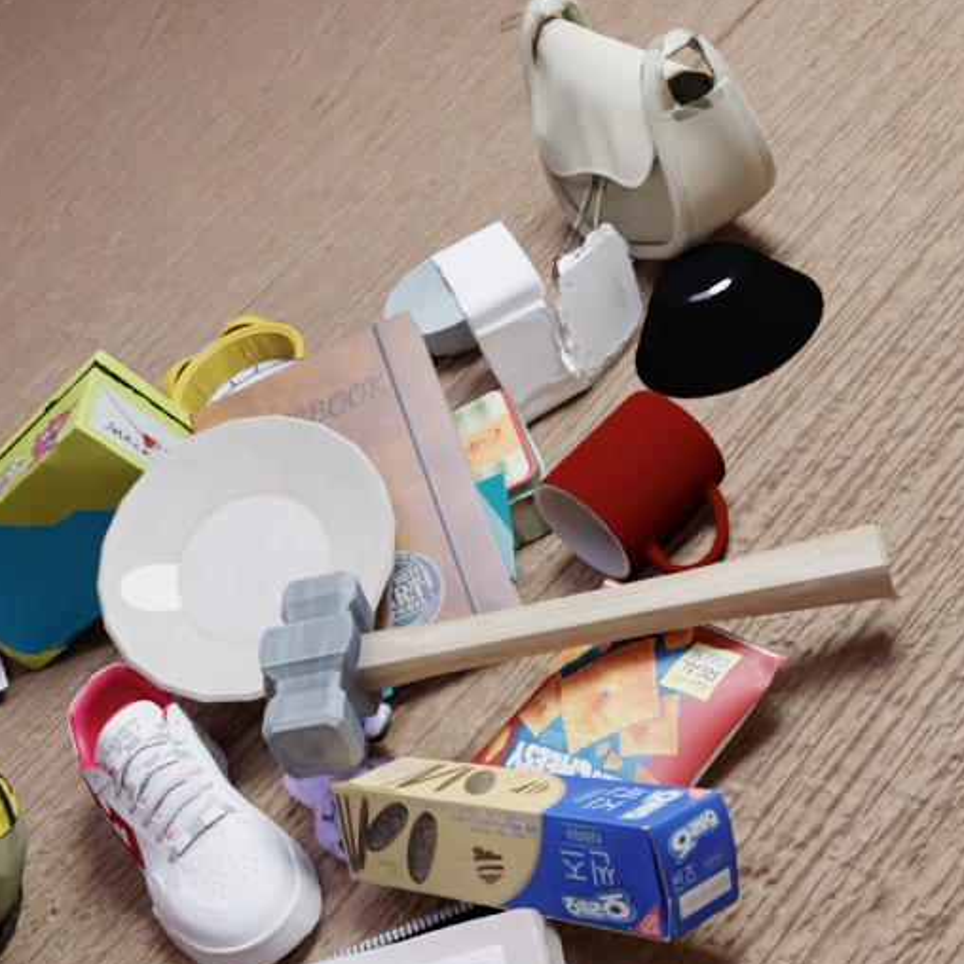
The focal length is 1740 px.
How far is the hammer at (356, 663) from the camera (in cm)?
89.7
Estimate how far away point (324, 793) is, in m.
0.953
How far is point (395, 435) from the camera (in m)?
1.058
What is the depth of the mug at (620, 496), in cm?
99.2
